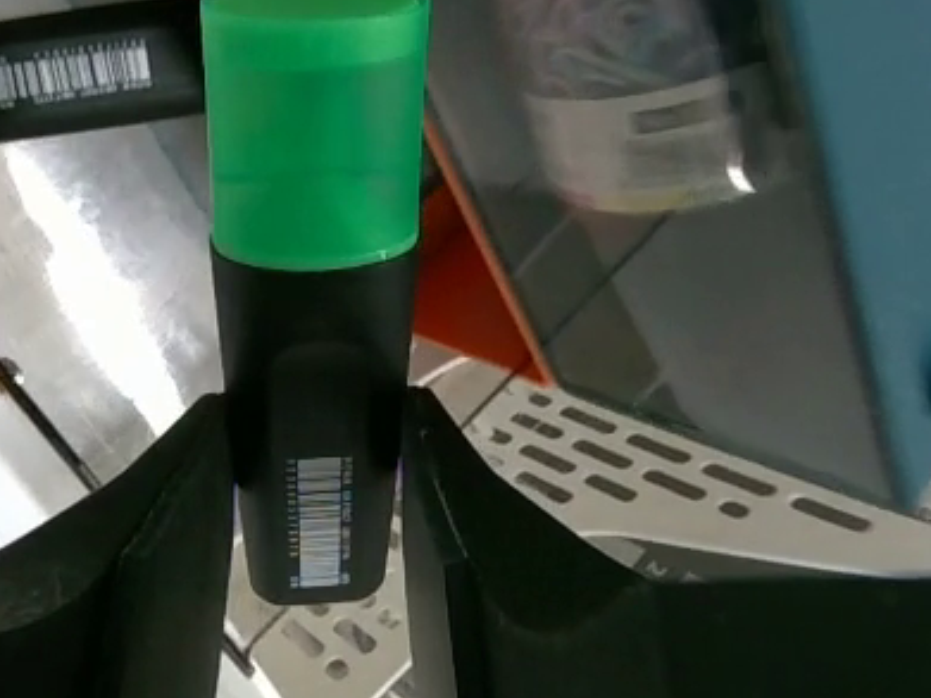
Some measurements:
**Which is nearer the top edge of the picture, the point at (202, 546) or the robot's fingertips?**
the robot's fingertips

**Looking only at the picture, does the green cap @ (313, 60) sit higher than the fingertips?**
yes

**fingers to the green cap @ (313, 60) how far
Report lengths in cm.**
6.4 centimetres

